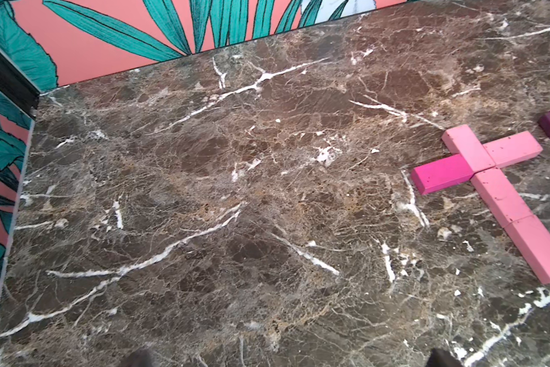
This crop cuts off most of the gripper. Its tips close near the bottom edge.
For the fingers to line up with the magenta block at (447, 171), the hand should shift 185 mm to the right.
For the fingers to line up with the pink cross at (476, 160), the hand should shift 220 mm to the right.
Depth-wise, along the approach, the pink cross at (476, 160) lies in front of the fingers by 256 mm.
From the viewpoint of this photo, the magenta block at (447, 171) is 333 mm away.
